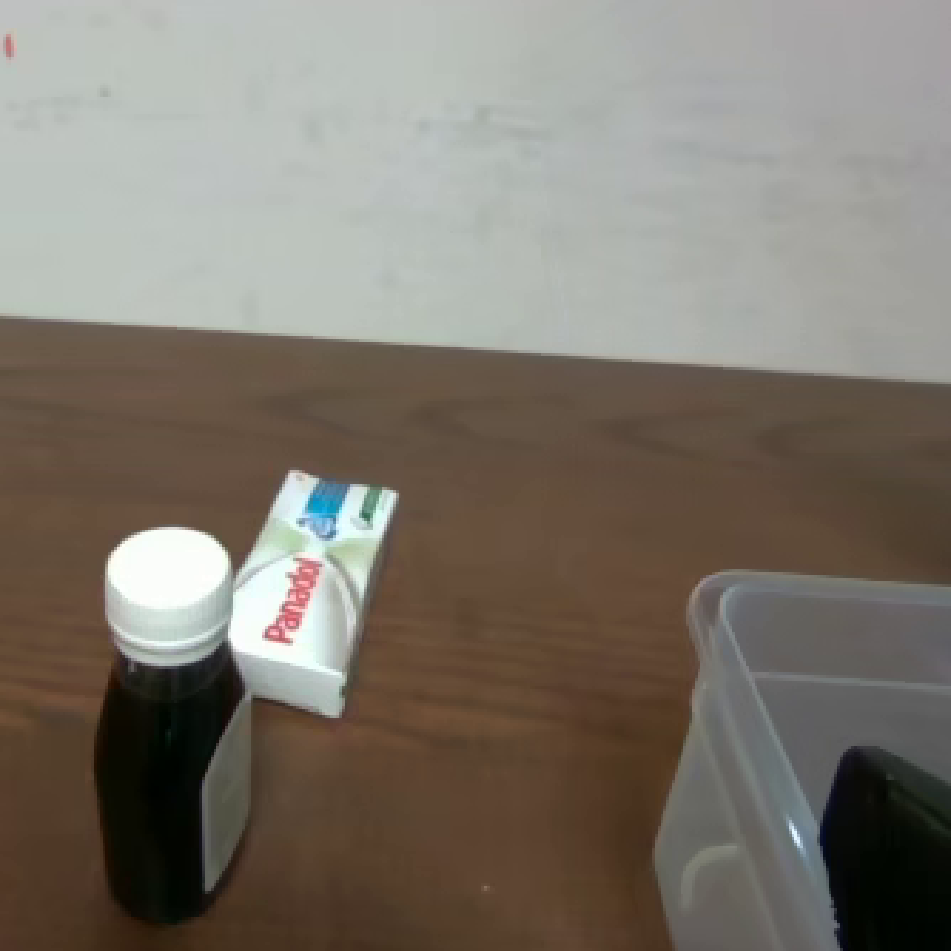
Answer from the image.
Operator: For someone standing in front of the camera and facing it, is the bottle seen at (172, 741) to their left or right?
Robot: Right.
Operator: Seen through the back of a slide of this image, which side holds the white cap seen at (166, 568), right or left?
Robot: Right.
